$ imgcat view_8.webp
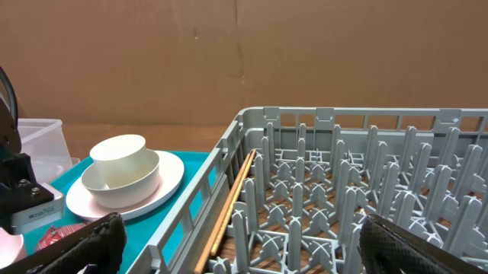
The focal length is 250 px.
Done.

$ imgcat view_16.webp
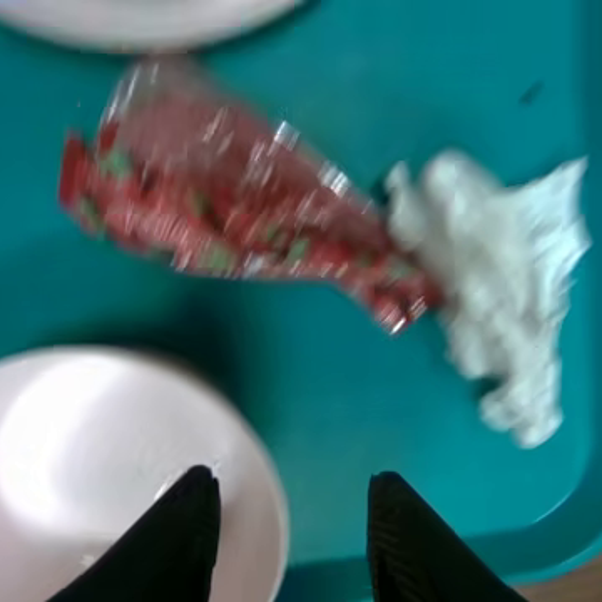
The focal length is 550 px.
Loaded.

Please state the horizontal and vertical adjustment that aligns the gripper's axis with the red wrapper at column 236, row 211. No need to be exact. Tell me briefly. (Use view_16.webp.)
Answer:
2 cm to the left and 2 cm up, roughly.
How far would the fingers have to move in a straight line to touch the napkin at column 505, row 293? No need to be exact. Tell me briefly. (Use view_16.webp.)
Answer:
Something like 9 cm.
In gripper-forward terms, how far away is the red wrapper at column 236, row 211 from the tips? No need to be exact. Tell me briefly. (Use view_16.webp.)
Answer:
Approximately 9 cm.
